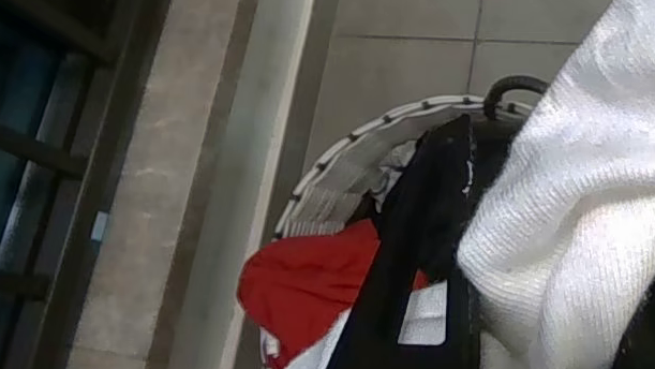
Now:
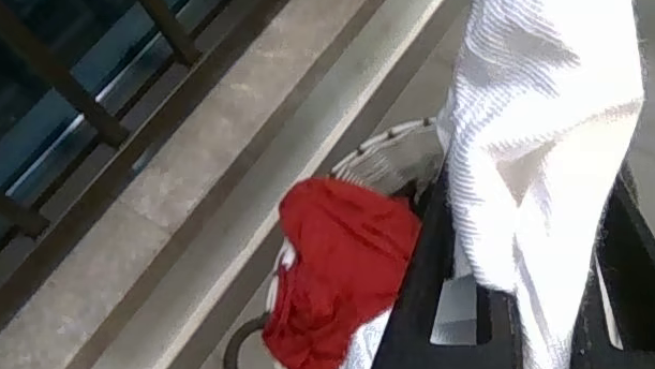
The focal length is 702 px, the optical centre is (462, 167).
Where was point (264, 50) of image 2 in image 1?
[152, 121]
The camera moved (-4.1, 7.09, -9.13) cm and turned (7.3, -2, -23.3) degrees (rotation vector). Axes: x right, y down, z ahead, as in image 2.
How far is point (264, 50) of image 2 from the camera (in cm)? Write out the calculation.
Match in image 1: (152, 121)
Lens distortion: small
Without the rotation = (152, 121) rotated by (-7.3, 2, 23.3) degrees = (208, 97)
Disparity in x = 208 - 264 = -56 px
Pixels from centre = 208 - 462 = -254 px
Depth = (focal length * move right - pixels from centre * move ahead) / disparity = (702 * (-4.1) - (-254) * (-9.13)) / (-56) = (-2878.2 - 2319.02) / (-56) = -5197.22 / (-56) = 92.8 cm
